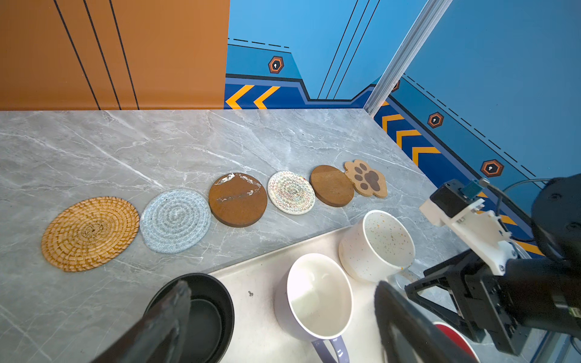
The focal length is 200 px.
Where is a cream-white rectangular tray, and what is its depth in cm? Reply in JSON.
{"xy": [261, 342], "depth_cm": 27.2}
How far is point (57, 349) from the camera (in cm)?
22.1
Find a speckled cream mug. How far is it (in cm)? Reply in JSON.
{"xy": [378, 260], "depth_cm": 29.3}
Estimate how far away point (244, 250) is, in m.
0.341
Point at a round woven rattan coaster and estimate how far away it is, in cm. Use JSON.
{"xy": [91, 232], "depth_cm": 29.2}
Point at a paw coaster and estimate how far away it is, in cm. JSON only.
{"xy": [368, 180], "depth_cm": 53.1}
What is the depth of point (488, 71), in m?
0.540
